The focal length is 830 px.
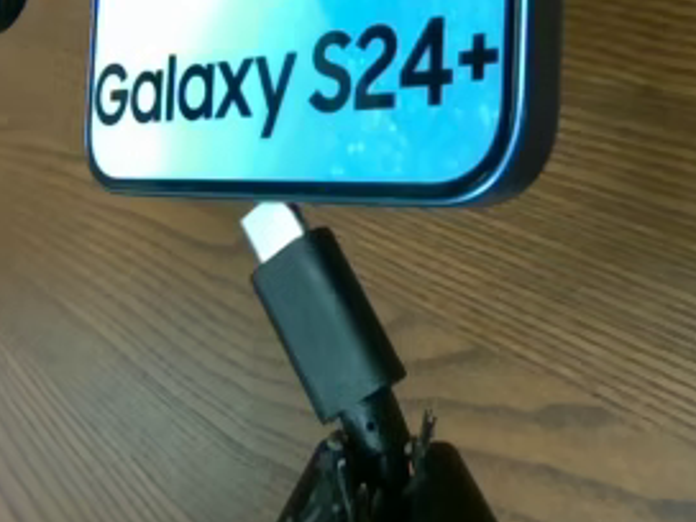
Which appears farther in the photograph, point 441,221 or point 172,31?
point 441,221

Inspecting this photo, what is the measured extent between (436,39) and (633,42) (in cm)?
18.4

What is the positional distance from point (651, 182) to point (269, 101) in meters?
0.167

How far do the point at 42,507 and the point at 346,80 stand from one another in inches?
16.96

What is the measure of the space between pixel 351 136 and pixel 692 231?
165 millimetres

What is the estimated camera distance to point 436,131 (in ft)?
0.256

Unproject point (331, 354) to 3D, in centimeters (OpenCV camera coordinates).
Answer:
(-0.2, 1.0, 9.2)

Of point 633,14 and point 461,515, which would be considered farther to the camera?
point 633,14

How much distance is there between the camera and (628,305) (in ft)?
0.763

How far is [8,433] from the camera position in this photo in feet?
1.632

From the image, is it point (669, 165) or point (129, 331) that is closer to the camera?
point (669, 165)

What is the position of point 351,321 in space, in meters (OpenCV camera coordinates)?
(0.001, 0.006, 0.092)

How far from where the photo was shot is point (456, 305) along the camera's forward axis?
277 mm

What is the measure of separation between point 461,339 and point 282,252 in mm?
185

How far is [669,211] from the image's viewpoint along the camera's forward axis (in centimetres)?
22.6

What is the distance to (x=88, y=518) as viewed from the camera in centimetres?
42.6

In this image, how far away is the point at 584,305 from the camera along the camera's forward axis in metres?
0.243

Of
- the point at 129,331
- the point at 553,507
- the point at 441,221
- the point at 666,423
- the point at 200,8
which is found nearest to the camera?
the point at 200,8

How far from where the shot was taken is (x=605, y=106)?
0.800 ft

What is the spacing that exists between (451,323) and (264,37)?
19.4 centimetres

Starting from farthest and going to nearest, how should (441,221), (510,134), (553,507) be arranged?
(441,221), (553,507), (510,134)

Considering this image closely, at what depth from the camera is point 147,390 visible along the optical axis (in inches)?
15.83

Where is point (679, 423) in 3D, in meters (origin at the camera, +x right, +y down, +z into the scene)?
(0.088, 0.043, 0.219)
